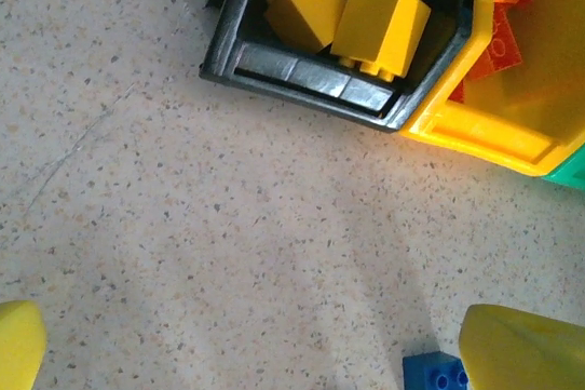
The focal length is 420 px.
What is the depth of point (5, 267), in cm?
19.5
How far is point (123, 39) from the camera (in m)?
0.226
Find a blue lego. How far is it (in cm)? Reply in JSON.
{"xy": [435, 380], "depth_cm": 24.6}
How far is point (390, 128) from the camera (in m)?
0.241
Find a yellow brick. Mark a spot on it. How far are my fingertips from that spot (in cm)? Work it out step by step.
Where the fingertips would meet: at (250, 324), depth ≈ 9.3 cm
Yellow brick: at (303, 13), depth ≈ 22.6 cm
Ahead = object depth - fingertip depth = 22.6 - 9.3 = 13.3 cm
Right of the fingertips ≈ 3.1 cm
Down from the fingertips ≈ -11.9 cm
Straight-line distance = √(ahead² + right² + down²) = √(13.3² + 3.1² + (-11.9)²) = 18.1 cm
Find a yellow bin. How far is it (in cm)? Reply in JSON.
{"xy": [548, 113], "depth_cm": 27.7}
